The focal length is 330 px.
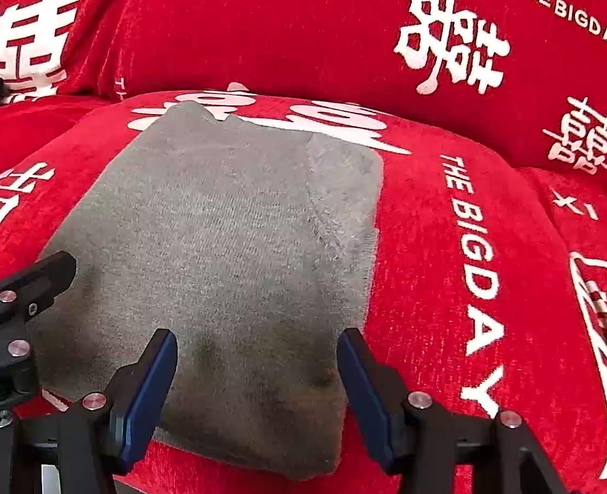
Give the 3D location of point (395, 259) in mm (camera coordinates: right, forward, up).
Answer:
(71, 249, -9)

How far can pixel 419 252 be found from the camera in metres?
0.255

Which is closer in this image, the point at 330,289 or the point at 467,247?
the point at 330,289

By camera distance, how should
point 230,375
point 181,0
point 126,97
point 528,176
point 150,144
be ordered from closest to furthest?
point 230,375 → point 150,144 → point 181,0 → point 528,176 → point 126,97

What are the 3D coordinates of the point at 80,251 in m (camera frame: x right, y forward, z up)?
(-0.127, 0.160, -0.002)

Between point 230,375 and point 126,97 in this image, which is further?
point 126,97

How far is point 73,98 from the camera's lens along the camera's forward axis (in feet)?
1.685

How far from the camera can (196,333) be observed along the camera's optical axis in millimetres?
150

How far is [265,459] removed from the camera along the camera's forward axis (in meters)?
0.121

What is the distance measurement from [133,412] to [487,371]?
21.5 centimetres

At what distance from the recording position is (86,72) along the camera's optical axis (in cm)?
49.6

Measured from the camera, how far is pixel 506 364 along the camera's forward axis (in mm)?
196

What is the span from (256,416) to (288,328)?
4.3cm

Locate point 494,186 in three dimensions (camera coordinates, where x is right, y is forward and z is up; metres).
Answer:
(0.245, 0.368, 0.075)

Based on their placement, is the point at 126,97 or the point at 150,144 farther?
the point at 126,97

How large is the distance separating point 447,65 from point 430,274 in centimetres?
37.2

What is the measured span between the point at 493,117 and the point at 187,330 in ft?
1.833

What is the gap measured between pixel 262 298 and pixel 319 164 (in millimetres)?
119

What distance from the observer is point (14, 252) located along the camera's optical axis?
0.689 ft

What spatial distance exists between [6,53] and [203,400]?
90.2 cm

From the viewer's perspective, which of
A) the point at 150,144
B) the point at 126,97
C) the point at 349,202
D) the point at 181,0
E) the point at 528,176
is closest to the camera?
the point at 349,202

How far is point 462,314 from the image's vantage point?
0.219 meters

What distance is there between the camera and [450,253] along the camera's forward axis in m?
0.259
